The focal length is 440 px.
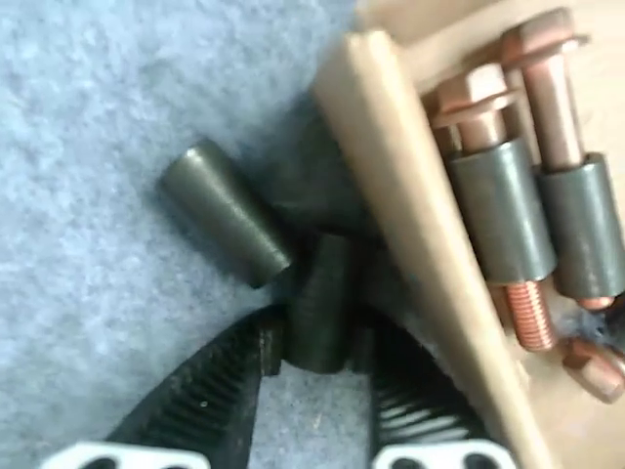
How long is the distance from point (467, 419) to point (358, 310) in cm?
3.7

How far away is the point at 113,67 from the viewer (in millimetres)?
98

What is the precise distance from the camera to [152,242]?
0.350 feet

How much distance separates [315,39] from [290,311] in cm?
6.4

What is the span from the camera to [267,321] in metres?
0.105

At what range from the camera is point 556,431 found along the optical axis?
5.10 inches

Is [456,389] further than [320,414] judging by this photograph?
No

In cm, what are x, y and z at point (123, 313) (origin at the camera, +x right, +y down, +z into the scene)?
(-5.0, 1.9, 10.9)

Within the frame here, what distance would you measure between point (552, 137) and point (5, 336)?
0.448ft

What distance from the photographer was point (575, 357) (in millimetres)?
123

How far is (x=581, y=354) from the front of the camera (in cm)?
12.2

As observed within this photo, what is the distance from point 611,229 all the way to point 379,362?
0.060 meters

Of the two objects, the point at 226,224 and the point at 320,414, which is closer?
the point at 226,224

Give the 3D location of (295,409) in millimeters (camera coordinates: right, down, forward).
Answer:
(-8, 47, 120)

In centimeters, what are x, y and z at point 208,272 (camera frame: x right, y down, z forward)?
(-2.9, 0.9, 10.9)

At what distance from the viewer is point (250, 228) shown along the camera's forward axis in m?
0.094

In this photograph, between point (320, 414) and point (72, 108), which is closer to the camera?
point (72, 108)

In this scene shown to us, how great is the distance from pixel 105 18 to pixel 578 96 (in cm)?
11.1

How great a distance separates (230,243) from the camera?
0.310 feet

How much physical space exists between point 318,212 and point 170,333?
48 millimetres

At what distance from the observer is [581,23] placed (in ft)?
0.341
